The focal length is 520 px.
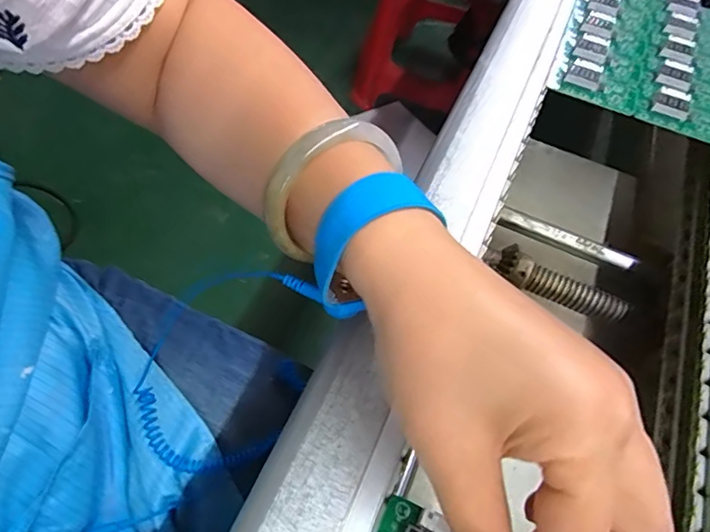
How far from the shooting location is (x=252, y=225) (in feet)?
4.272

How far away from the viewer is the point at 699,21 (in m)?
0.468

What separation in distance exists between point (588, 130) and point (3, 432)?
1.818 feet

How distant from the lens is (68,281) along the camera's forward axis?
1.207 feet

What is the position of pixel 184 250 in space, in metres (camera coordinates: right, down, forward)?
(-0.439, -0.040, 1.287)

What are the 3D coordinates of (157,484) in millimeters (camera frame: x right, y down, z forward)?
(-137, 150, 347)

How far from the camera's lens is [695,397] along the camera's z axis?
0.276 meters

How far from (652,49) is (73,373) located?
50.1cm

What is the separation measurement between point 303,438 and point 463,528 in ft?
0.234

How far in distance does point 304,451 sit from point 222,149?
154 mm

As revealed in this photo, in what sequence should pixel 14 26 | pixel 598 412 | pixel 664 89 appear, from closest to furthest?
1. pixel 598 412
2. pixel 14 26
3. pixel 664 89

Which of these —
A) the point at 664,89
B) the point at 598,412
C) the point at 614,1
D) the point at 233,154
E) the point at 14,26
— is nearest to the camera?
the point at 598,412

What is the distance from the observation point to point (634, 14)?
0.466m

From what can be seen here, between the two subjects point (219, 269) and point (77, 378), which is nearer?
point (77, 378)

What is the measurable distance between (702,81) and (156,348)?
46.0 centimetres

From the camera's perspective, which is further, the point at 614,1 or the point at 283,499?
the point at 614,1

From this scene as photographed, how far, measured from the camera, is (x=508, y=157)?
1.107 ft

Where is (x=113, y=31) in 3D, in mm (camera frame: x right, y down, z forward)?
(-113, -109, 232)

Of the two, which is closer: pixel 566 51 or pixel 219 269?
pixel 566 51

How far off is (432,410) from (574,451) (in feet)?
0.131

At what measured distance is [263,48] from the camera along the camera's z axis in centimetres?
26.2

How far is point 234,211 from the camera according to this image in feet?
4.301

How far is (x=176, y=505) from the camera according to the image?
1.164 ft
